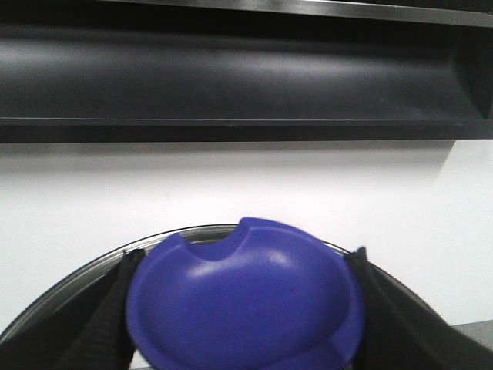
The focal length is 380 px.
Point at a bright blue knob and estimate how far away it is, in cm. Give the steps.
Location: (264, 298)
Endpoints: (129, 294), (361, 294)
Size in pixels = 361 - 129 = 232 px
True size ≈ 5.6 cm
Depth = focal length × true size / size in pixels = 380 × 5.6 / 232 = 9.2 cm
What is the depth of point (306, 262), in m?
0.10
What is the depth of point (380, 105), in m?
0.41
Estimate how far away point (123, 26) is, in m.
0.36
